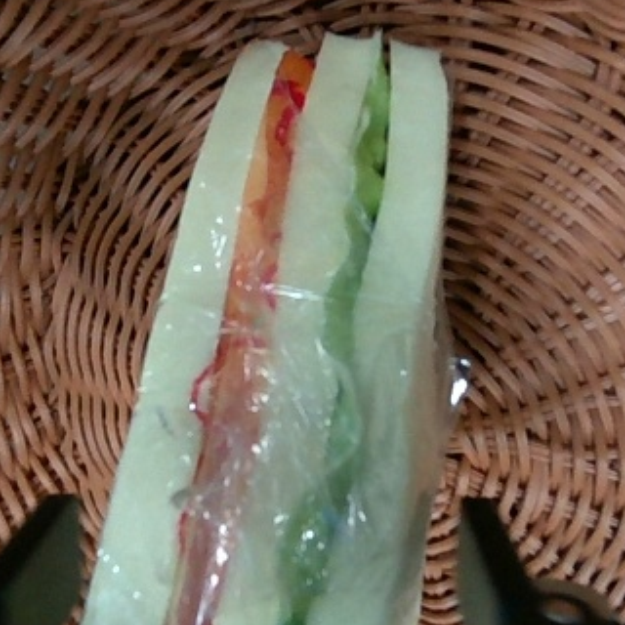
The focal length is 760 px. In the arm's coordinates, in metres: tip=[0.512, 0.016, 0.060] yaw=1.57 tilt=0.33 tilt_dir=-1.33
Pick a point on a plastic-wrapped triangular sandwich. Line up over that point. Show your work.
Plastic-wrapped triangular sandwich: pixel (284, 434)
Spot straight below the gripper: (335, 419)
Error right in the picture ≈ 0.018 m (measured parallel to the ground, though from here the point appears left of the landing spot)
Error up in the picture ≈ 0.037 m
Picture right, in the arm's axes = (cos(yaw), sin(yaw)) = (cos(1.57), sin(1.57)) = (0.001, 1.000)
Picture up, in the arm's axes = (-sin(yaw), cos(yaw)) = (-1.000, 0.001)
Move = error right * picture right + error up * picture up = 0.018 * (0.001, 1.000) + 0.037 * (-1.000, 0.001) = (-0.037, 0.018) m
New position = tip + move = (0.512, 0.016) + (-0.037, 0.018) = (0.475, 0.034) m
Distance to move = sqrt((-0.037)^2 + 0.018^2) = 0.041 m
Already lined up (within 0.02 m)? 0.041 >= 0.02, so no
